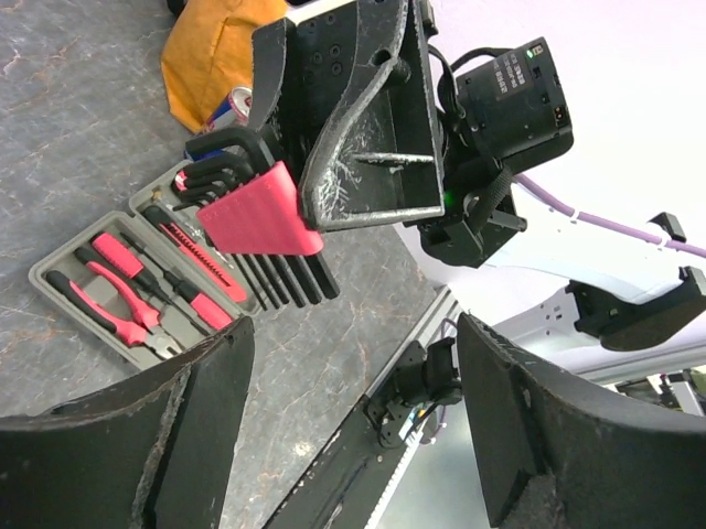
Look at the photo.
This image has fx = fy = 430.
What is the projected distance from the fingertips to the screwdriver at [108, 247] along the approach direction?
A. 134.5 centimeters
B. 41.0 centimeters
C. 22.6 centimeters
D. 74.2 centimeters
C
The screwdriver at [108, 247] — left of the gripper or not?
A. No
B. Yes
B
